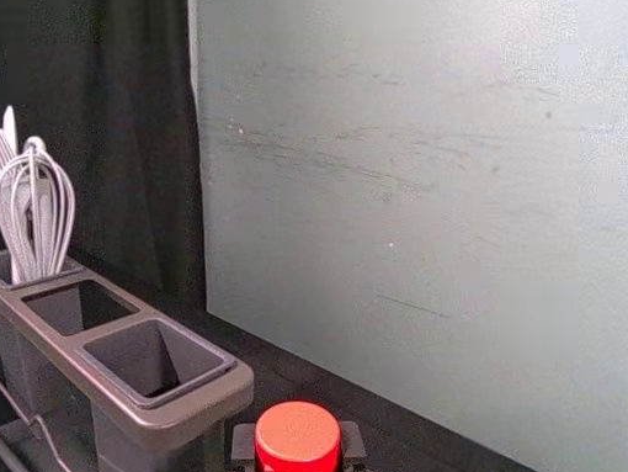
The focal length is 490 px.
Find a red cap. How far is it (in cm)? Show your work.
Position in the image: (298, 451)
Edges: (255, 455), (341, 455)
Span in the image = 341 − 255 = 86 px
True span ≈ 2.5 cm
Distance from the camera = focal length × true span / span in the image = 490 × 2.5 / 86 = 14.2 cm
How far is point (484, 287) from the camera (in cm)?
67.3
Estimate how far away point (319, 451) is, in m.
0.138
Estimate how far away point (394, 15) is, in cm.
65.1
